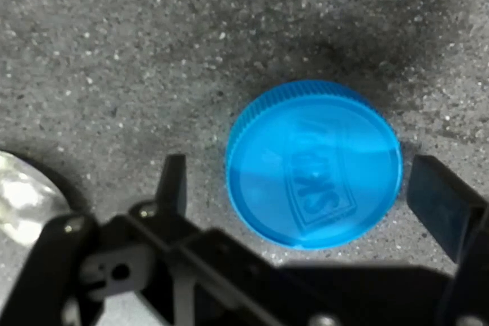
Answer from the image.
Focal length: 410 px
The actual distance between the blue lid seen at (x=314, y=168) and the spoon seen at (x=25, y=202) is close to 12.8 centimeters.
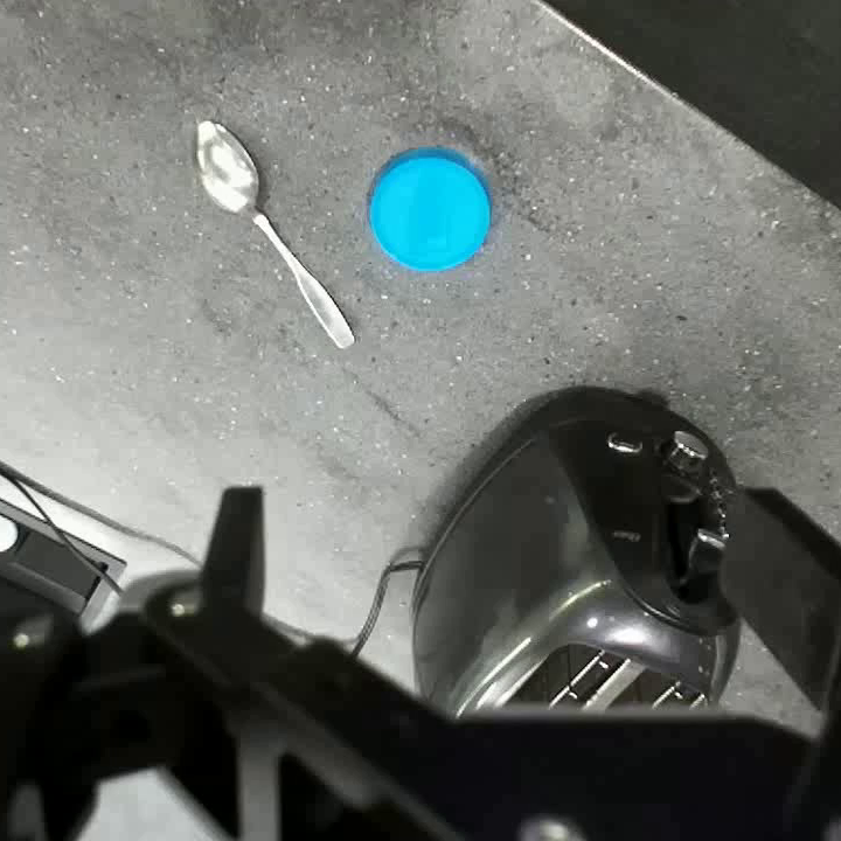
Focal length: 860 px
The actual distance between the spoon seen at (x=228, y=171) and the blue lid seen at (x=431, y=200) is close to 12.8 centimeters.
